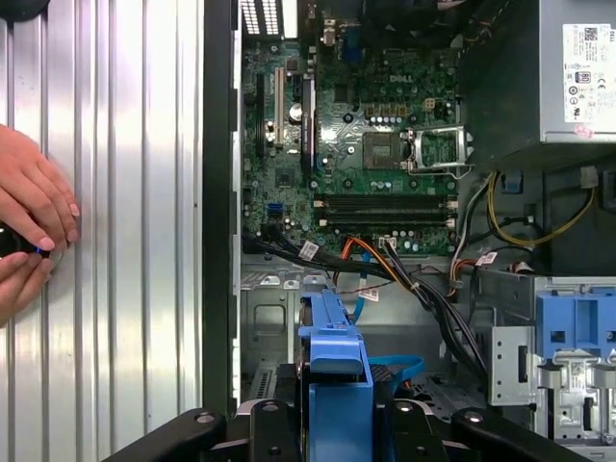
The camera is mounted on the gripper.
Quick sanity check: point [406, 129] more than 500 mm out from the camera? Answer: no
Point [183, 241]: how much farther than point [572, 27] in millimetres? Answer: about 152 mm
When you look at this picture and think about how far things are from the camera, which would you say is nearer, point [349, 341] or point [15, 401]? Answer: point [349, 341]
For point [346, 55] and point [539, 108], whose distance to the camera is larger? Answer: point [346, 55]
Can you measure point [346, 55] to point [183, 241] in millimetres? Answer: about 283 mm
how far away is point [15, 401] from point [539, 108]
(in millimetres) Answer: about 617 mm
